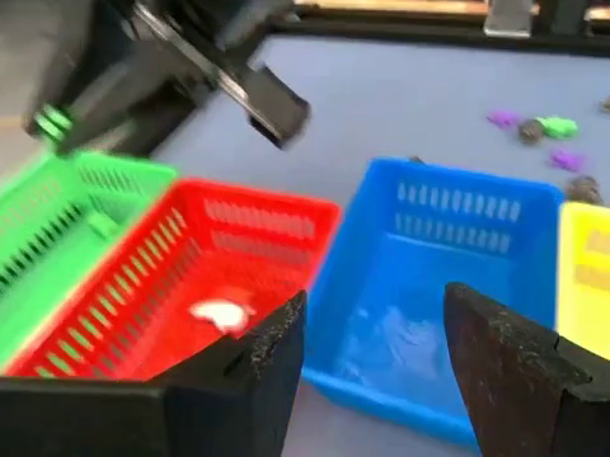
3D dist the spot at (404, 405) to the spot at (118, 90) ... 18.9 centimeters
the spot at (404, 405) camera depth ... 15.4 centimeters
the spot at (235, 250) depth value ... 28.6 centimeters
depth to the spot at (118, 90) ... 20.0 centimeters
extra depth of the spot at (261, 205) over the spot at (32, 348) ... 6.4 centimeters
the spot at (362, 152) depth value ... 36.5 centimeters
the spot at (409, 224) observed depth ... 27.8 centimeters
